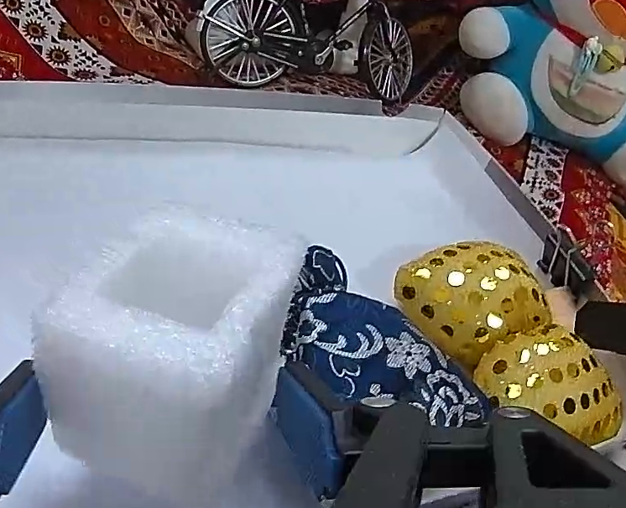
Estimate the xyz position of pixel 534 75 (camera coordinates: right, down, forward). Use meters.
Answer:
(0.174, -0.131, 0.446)

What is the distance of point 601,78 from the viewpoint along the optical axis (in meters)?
0.43

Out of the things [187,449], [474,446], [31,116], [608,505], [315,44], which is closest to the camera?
[608,505]

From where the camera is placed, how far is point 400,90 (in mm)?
463

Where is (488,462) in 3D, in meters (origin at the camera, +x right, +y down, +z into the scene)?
(0.029, 0.033, 0.094)

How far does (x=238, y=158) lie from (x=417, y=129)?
11.7 cm

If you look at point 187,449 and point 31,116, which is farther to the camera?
point 31,116

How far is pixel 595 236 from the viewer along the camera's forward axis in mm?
383

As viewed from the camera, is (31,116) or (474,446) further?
(31,116)

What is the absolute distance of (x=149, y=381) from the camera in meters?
0.12

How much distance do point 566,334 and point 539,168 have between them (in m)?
0.24

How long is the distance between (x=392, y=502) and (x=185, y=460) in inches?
2.50

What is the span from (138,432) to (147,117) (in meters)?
0.21

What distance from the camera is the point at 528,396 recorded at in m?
0.22

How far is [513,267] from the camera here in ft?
0.84

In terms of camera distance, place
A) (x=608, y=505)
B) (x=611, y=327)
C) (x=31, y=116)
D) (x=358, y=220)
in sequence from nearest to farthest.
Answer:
(x=608, y=505), (x=611, y=327), (x=31, y=116), (x=358, y=220)

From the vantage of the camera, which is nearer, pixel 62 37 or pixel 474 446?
pixel 474 446

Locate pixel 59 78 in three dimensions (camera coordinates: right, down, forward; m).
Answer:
(-0.152, -0.109, 0.351)

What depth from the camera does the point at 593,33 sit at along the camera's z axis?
0.41 m

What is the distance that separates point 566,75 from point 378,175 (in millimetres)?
199

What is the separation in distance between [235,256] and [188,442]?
0.166 ft

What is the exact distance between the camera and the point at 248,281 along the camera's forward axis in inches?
5.98

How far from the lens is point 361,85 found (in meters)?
0.43
